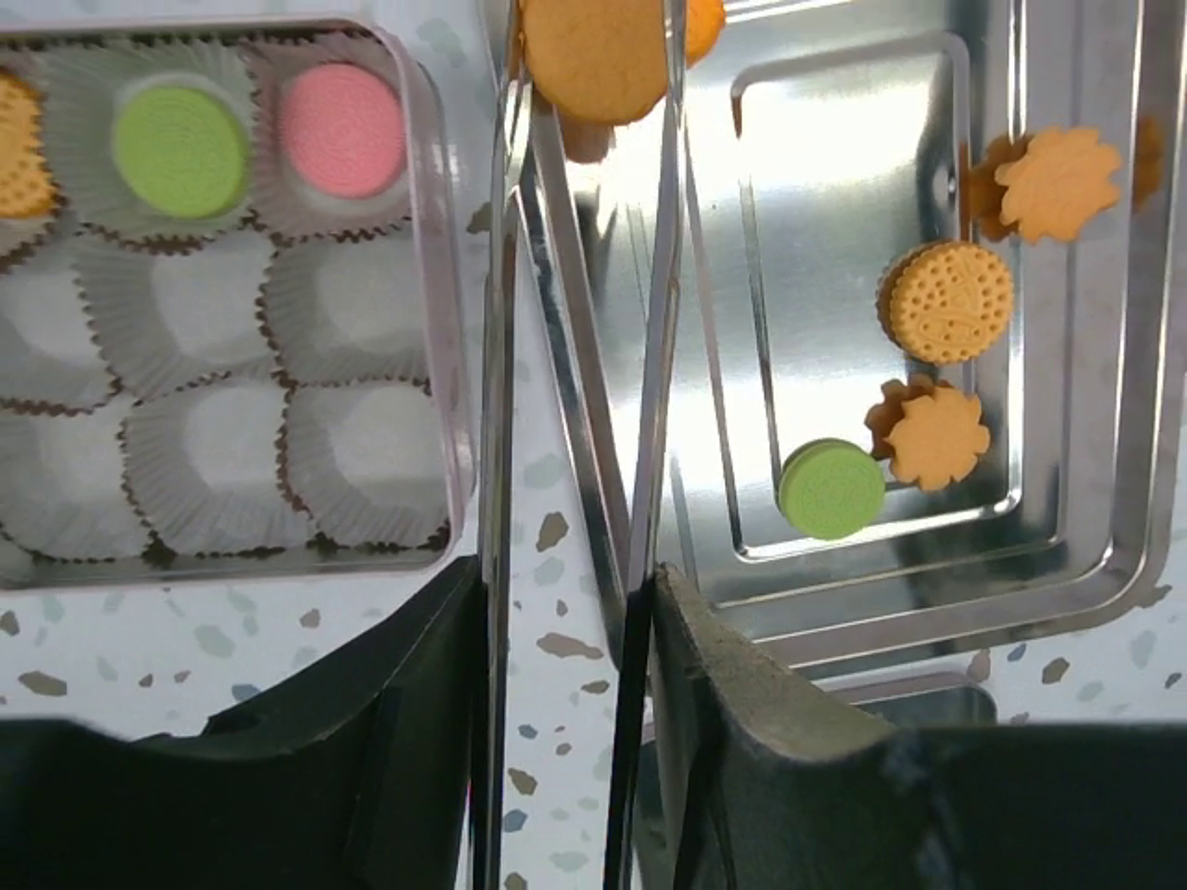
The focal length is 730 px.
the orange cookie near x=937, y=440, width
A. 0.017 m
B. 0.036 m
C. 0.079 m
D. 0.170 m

B

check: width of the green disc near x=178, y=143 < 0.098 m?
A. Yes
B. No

A

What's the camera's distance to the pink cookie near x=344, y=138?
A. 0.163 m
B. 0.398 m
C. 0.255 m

C

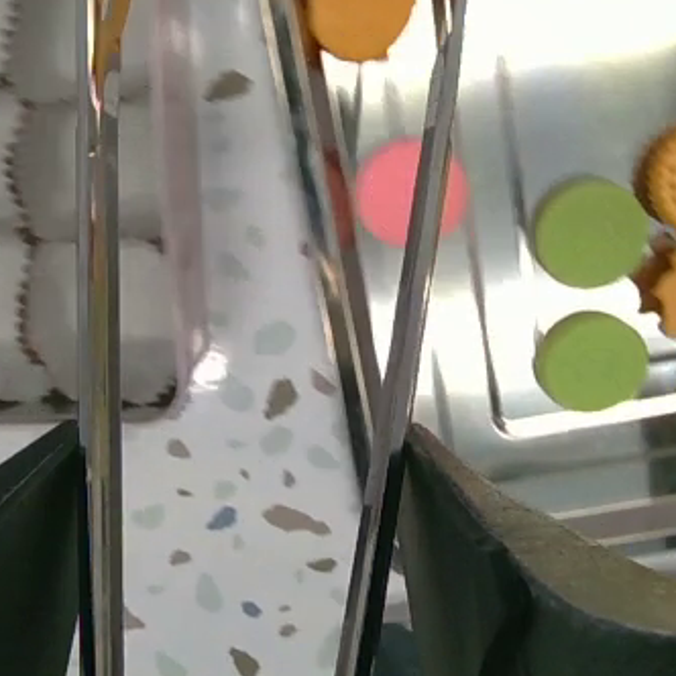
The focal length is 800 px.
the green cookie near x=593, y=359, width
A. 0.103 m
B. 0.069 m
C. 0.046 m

C

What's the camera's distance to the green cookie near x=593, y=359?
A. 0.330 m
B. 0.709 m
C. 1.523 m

A

